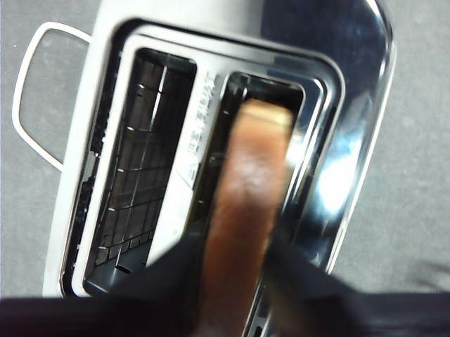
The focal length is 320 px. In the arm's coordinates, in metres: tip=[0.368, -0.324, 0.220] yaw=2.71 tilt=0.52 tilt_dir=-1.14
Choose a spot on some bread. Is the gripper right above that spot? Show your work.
Bread: at (242, 211)
Going straight down, the gripper lands at: (247, 223)
Offset right in the image ≈ 0.018 m
Offset up in the image ≈ 0.015 m
Image right, in the arm's axes = (cos(yaw), sin(yaw)) = (cos(2.71), sin(2.71)) = (-0.908, 0.418)
Image up, in the arm's axes = (-sin(yaw), cos(yaw)) = (-0.418, -0.908)
Move = offset right · image right + offset up · image up = 0.018 · (-0.908, 0.418) + 0.015 · (-0.418, -0.908) = (-0.023, -0.006) m
Goal = tip + move = (0.368, -0.324) + (-0.023, -0.006) = (0.345, -0.330) m
Length of the move = √((-0.023)² + (-0.006)²) = 0.024 m
Lined up (within 0.02 m)? 0.024 ≥ 0.02, so no
